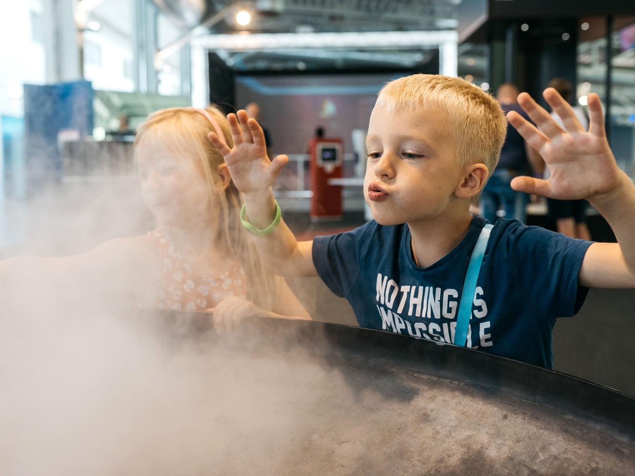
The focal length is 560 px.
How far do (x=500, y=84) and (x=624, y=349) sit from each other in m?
4.12

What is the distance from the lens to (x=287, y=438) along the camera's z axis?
582 mm

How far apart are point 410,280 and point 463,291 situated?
0.09 metres

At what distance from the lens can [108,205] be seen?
1353mm

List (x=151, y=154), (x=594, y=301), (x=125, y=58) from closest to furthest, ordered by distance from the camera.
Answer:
(x=151, y=154), (x=594, y=301), (x=125, y=58)

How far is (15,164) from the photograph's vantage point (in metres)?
6.06

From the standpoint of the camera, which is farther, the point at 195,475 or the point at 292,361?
the point at 292,361

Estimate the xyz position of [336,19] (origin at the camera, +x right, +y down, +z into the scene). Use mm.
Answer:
(350, -4022, 10351)

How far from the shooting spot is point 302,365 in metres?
0.75

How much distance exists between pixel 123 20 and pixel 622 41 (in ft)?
24.5

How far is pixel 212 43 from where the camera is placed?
1068cm

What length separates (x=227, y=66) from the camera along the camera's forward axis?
11.6m

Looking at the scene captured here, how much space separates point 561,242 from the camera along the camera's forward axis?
2.44ft

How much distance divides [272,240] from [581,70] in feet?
20.2

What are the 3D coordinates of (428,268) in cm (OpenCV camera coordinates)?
(16, 4, 81)

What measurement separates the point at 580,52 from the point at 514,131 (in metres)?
3.06

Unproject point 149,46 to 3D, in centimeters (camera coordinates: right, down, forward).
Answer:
(-271, -309, 910)

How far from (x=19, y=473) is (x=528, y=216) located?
14.1 feet

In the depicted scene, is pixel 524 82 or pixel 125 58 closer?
pixel 524 82

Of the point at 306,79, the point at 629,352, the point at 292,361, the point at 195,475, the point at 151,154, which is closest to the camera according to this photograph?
the point at 195,475

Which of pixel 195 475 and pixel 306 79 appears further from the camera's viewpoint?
pixel 306 79

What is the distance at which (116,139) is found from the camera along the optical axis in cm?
537

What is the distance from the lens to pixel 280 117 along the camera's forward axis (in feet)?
41.3
